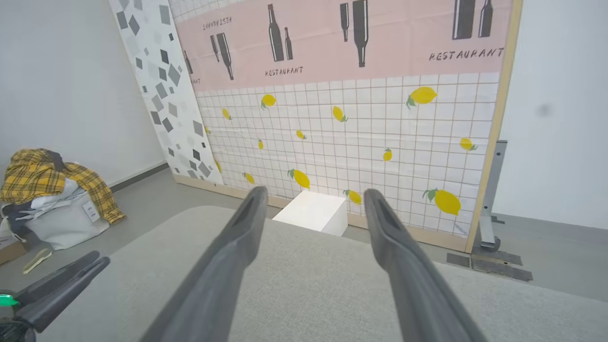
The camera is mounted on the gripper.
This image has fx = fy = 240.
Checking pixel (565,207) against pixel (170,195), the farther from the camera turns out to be pixel (170,195).
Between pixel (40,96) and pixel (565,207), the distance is 101 in.
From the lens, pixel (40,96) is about 55 in away.
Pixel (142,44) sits 51 in from the camera.
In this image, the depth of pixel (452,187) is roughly 30 in.
